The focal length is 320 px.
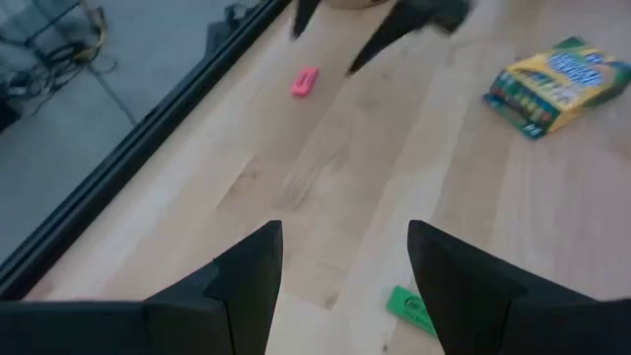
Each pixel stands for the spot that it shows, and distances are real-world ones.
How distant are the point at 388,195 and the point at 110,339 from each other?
26.9 centimetres

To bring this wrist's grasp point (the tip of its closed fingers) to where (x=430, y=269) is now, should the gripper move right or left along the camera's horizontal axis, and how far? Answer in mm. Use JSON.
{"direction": "right", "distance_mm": 22}

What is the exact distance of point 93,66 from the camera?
203.6cm

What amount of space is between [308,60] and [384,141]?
0.167 metres

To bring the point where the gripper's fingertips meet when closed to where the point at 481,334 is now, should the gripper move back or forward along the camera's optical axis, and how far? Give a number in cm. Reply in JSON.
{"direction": "back", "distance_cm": 4.2}

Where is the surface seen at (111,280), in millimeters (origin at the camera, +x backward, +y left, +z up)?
(-280, 182, -89)

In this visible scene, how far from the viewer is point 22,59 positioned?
2.122 m

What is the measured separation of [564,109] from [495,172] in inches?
3.22

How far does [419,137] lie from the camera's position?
323 millimetres

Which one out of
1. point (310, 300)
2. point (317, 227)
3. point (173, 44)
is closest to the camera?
point (310, 300)

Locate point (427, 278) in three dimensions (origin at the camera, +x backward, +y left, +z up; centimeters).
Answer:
(-9.2, -3.2, -2.8)

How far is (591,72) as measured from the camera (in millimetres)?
307

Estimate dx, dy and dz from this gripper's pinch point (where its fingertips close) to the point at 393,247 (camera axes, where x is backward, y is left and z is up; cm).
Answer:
(-15.4, -5.3, -3.6)

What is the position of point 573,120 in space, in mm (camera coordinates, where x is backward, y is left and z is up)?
(-309, -250, 58)

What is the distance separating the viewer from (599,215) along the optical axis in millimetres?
256

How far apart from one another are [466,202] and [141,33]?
8.340ft

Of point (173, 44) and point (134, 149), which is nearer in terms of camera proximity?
point (134, 149)

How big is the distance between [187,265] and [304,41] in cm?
32.6

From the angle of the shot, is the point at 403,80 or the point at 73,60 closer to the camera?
the point at 403,80

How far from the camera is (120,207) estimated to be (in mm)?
324

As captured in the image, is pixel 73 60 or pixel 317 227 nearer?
pixel 317 227

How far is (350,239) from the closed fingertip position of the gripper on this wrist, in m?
0.167

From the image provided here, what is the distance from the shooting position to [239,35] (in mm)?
440

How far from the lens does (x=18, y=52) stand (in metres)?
2.167

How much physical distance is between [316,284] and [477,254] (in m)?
0.193

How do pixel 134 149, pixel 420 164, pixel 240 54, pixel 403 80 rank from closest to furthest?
pixel 420 164 < pixel 134 149 < pixel 403 80 < pixel 240 54

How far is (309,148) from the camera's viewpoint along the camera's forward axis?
33.4 cm
